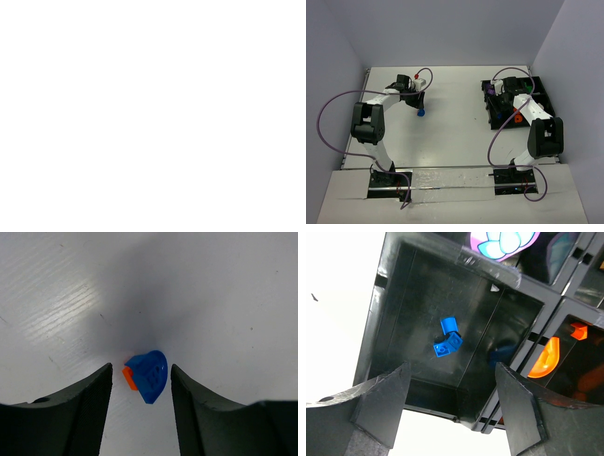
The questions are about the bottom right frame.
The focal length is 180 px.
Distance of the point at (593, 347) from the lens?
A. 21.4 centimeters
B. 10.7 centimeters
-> A
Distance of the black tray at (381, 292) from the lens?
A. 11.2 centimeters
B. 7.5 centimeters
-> A
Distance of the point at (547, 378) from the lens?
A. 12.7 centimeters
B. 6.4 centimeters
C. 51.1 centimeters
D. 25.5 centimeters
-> D
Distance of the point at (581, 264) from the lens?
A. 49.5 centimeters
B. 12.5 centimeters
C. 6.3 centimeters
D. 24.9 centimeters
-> B
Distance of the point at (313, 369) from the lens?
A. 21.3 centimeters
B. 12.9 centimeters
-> A
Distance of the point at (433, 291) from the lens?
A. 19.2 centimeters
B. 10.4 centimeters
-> A
